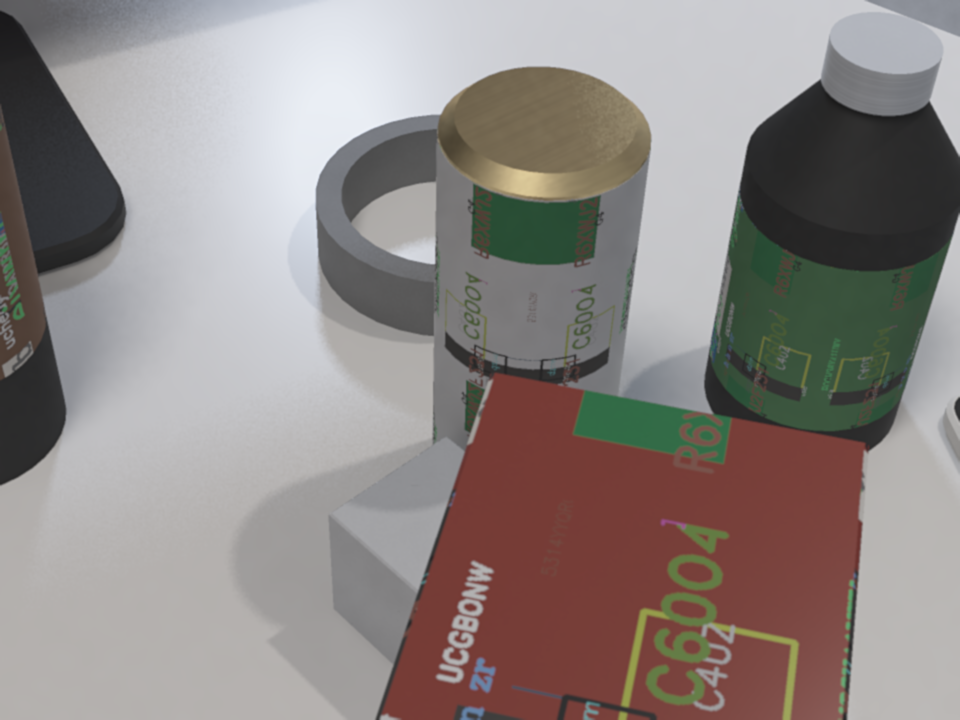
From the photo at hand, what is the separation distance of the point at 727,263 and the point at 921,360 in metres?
0.093

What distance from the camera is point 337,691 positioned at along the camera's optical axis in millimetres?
420

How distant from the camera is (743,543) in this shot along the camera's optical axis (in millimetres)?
232

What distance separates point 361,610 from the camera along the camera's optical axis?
1.392 feet

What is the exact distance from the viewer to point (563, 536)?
0.761 feet

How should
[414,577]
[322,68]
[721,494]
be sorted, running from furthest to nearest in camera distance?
[322,68] > [414,577] > [721,494]

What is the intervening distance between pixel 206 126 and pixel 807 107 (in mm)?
262

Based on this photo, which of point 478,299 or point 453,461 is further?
point 453,461

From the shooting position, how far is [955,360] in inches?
20.49

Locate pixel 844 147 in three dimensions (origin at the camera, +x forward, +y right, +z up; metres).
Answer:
(0.419, 0.098, 0.057)

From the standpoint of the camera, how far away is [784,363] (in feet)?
1.510

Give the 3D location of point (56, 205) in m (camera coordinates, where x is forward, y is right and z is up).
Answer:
(0.548, -0.149, 0.054)

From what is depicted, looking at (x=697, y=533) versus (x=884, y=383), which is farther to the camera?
(x=884, y=383)

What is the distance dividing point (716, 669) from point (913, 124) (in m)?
0.243

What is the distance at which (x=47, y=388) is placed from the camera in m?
0.467

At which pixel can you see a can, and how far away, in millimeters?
(534, 236), 375 millimeters

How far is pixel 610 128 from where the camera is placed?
381mm

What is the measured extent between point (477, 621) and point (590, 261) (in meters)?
0.177
